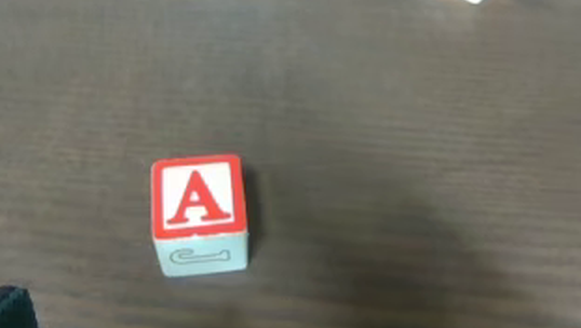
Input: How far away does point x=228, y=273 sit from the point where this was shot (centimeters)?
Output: Roughly 21.9 centimeters.
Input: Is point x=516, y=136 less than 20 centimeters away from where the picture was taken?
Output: Nope.
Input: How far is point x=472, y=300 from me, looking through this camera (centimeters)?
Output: Roughly 21.8 centimeters.
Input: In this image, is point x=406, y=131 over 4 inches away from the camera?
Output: Yep.
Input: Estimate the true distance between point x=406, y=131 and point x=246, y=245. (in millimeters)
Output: Roughly 89 millimeters.
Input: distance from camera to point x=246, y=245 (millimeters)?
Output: Roughly 210 millimeters.
